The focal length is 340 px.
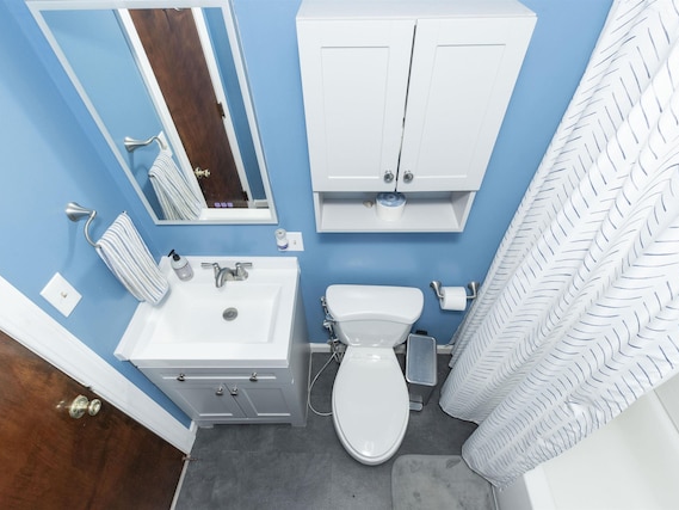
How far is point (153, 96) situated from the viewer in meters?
1.18

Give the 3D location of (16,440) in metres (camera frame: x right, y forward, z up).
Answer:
(-0.86, 0.93, -0.49)

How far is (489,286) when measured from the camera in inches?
58.5

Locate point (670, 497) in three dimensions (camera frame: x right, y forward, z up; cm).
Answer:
(131, 134, -96)

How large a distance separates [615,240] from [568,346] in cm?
35

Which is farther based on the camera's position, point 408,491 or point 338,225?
point 408,491

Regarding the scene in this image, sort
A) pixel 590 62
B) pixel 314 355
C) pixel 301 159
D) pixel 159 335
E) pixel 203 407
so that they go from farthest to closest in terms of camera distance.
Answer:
1. pixel 314 355
2. pixel 203 407
3. pixel 159 335
4. pixel 301 159
5. pixel 590 62

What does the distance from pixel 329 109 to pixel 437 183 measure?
0.42m

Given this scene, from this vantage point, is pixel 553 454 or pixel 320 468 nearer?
pixel 553 454

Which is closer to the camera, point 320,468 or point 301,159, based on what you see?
point 301,159

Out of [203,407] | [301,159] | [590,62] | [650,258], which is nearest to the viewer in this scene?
[650,258]

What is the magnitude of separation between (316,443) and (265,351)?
2.81ft

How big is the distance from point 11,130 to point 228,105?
57cm

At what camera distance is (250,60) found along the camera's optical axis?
3.26 feet

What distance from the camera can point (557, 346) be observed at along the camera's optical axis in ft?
3.47

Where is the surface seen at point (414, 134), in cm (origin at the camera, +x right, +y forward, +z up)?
(22, 99, 35)

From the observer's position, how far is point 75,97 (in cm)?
109

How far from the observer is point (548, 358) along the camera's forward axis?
43.3 inches

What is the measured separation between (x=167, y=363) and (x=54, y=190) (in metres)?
0.70

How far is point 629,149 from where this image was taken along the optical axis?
2.56 feet

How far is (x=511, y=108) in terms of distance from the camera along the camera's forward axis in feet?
3.48

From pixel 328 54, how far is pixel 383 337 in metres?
1.27

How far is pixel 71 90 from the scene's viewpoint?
3.51ft
